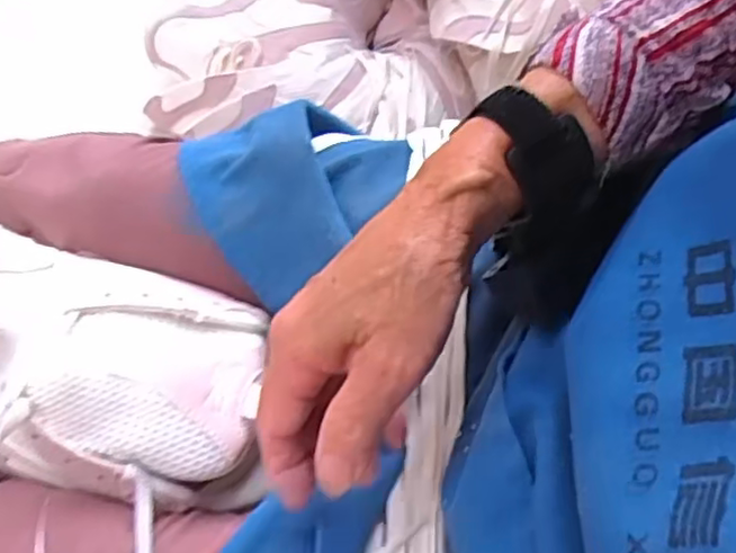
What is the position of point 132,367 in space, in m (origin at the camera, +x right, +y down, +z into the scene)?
(-0.109, 0.042, 0.350)

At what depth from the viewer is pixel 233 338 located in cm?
37.9

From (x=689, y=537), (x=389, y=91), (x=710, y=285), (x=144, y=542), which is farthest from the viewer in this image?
(x=389, y=91)

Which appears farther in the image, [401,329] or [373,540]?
[373,540]

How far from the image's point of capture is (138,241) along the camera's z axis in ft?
1.350

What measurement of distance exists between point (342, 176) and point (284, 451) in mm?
160

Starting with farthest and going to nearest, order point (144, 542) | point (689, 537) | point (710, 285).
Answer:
point (144, 542), point (710, 285), point (689, 537)

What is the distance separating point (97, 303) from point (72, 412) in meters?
0.052

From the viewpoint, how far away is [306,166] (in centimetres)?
39.0

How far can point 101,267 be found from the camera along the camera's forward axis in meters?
0.406

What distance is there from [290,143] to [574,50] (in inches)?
6.41

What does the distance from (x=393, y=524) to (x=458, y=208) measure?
0.542 ft

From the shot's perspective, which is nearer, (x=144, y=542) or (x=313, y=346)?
(x=313, y=346)

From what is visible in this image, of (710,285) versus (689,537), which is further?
(710,285)

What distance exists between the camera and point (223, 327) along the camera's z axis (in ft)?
1.240

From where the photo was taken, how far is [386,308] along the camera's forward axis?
0.271 meters

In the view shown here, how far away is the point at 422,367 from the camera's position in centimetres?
27.5

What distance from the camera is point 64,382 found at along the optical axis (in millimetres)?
341

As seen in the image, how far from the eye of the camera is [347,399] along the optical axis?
0.278 meters

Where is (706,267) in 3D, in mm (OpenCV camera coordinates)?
(125, -3, 269)

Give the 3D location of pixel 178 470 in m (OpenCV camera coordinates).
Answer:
(-0.087, 0.089, 0.353)

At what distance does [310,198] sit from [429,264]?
13.5 centimetres
